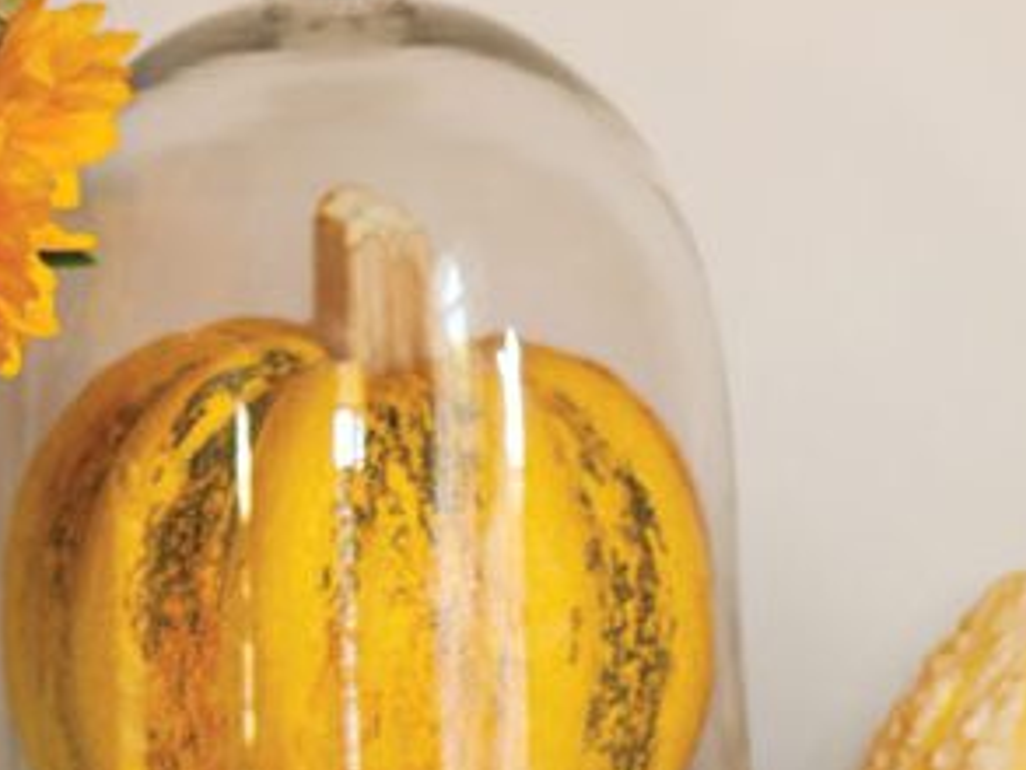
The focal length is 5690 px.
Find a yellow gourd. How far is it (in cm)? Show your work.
Pixel: (355, 617)
Opposite edges: (12, 582), (712, 652)
Size in the image = sqrt((712 - 12)**2 + (652 - 582)**2) = 703 px
Physical size ~ 15.8 cm
Distance from the camera = focal length * physical size / size in the image = 5690 * 15.8 / 703 = 127.9 cm
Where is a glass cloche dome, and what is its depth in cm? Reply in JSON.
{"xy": [372, 586], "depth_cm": 126.6}
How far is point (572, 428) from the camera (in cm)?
129.1
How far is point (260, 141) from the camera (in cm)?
135.1
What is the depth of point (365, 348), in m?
1.29
